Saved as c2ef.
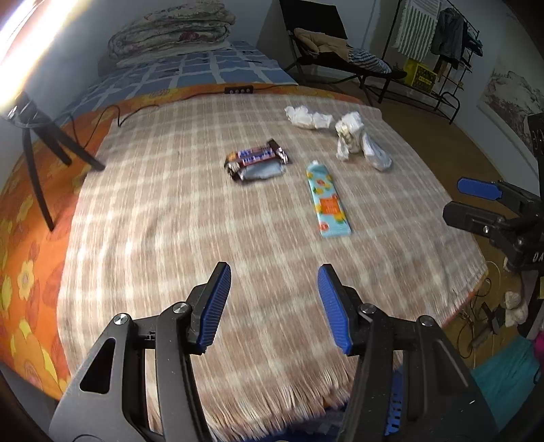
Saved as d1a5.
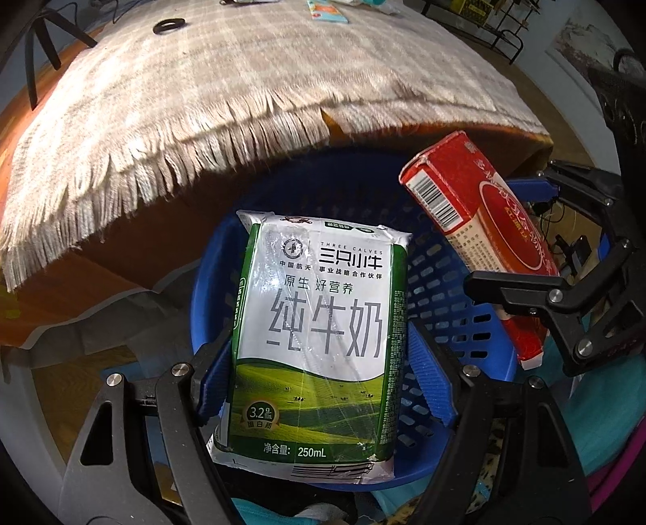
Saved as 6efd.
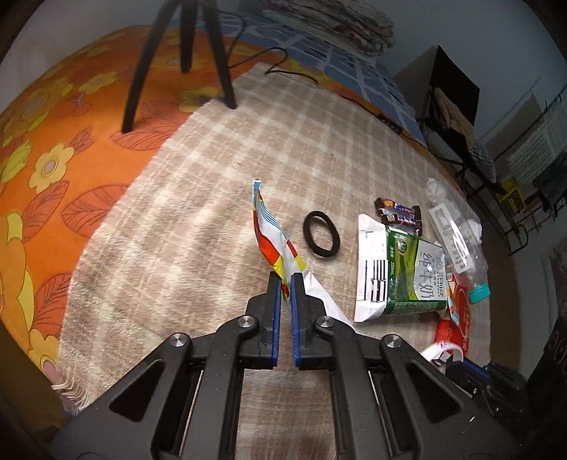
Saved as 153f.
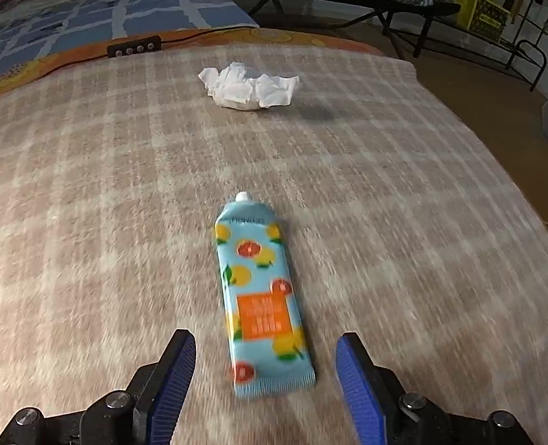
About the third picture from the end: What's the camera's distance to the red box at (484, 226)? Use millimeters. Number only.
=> 103
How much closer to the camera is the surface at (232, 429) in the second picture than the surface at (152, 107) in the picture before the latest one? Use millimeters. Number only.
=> 98
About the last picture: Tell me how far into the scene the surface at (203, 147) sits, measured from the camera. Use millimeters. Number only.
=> 226
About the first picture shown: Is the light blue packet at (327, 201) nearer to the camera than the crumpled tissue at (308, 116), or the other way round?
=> light blue packet
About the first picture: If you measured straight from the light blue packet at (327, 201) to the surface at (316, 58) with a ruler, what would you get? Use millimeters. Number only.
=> 981
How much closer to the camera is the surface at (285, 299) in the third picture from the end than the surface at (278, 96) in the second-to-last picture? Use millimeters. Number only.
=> 147
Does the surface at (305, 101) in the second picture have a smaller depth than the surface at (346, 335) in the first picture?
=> nope
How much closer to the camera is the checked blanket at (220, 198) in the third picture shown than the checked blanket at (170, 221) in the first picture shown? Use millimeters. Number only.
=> 56
